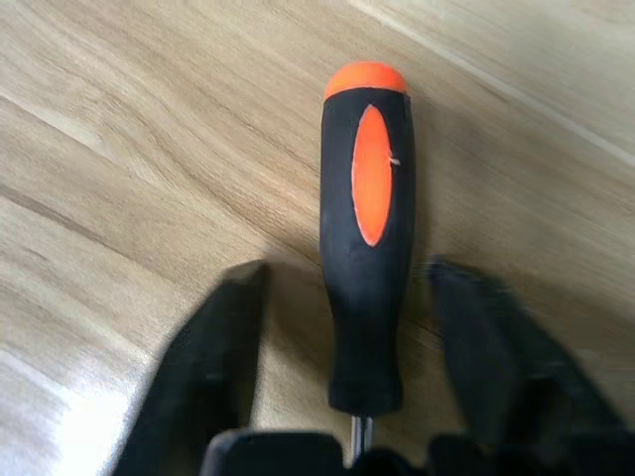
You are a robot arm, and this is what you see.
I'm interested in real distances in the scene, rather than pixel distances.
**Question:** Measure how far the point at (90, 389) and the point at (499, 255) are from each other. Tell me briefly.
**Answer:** ~11.8 cm

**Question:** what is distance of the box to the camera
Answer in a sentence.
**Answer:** I don't see any box in this image.

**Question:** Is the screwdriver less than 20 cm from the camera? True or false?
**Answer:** True

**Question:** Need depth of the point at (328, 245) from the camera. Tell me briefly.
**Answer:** 9.5 cm, roughly.

